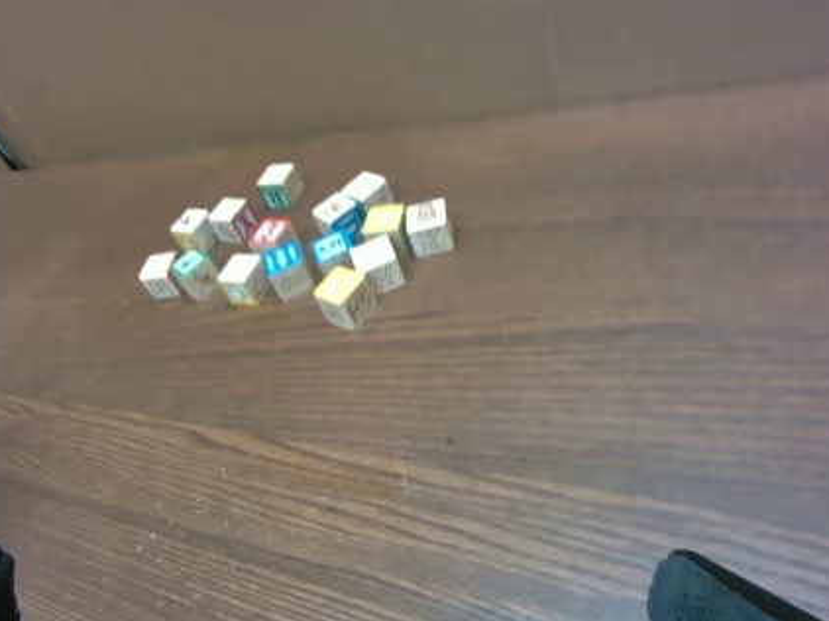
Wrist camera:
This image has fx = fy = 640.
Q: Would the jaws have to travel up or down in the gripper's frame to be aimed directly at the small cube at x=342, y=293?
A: Down.
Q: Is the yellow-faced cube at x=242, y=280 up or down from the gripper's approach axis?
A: Down.
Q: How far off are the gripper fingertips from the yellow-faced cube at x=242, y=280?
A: 43.8 cm.
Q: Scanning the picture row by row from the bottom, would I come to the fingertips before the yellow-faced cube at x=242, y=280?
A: Yes.
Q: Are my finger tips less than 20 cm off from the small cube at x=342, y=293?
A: No.
